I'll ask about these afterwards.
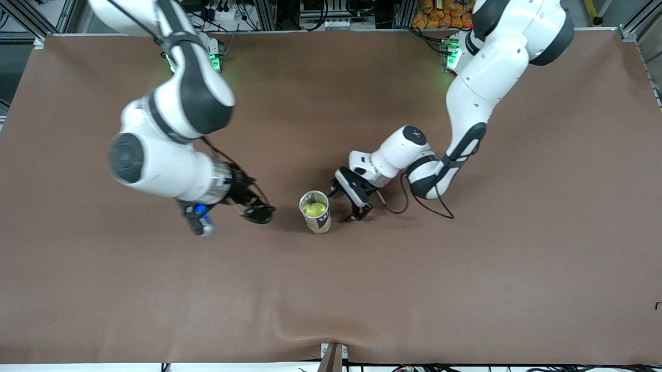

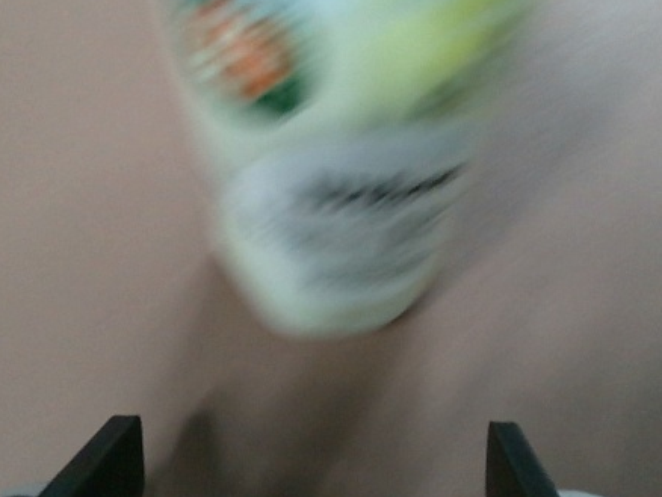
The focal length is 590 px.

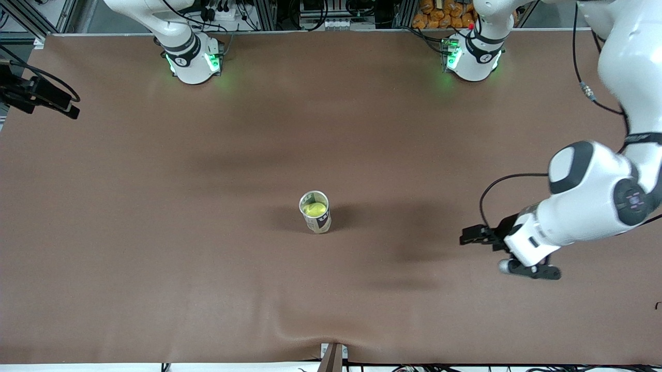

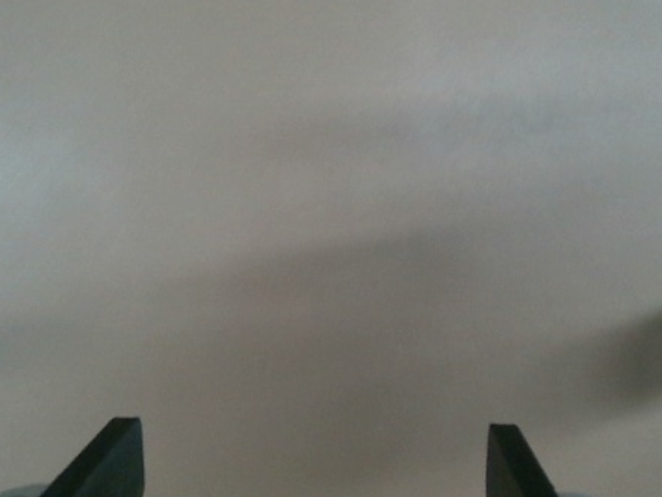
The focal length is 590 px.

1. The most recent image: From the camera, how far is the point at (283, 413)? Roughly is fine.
42 cm.
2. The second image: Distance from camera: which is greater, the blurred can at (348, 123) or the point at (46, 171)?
The point at (46, 171) lies farther out.
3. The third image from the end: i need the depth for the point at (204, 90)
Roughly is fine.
The camera is 11 cm from the point at (204, 90).
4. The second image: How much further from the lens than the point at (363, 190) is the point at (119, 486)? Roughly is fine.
That's about 2 cm.
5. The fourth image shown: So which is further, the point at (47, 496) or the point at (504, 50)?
The point at (504, 50), I'd say.
